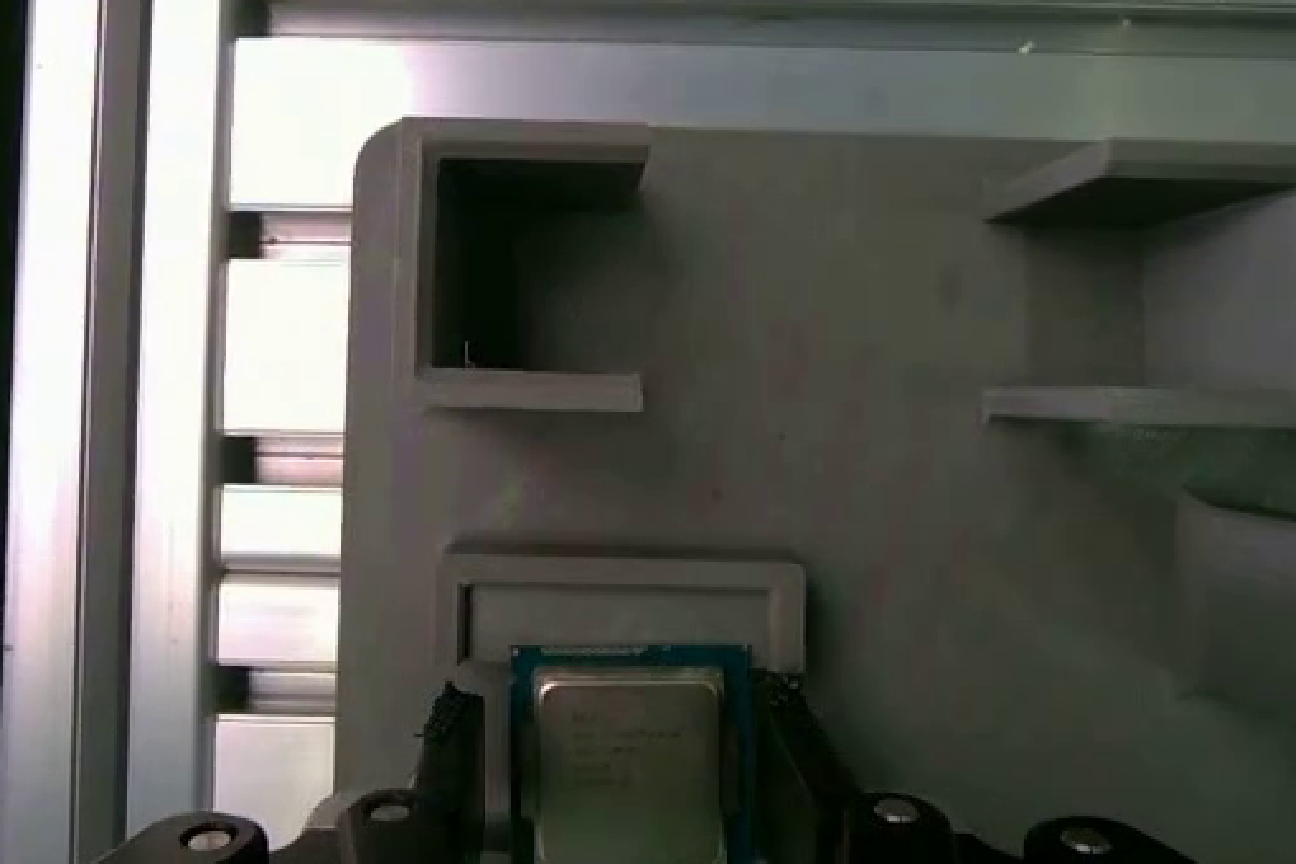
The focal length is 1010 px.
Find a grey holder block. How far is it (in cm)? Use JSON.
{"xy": [1188, 268], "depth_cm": 15.7}
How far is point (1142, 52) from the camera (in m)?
0.180
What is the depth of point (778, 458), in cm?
17.0
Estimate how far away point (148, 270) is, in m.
0.179
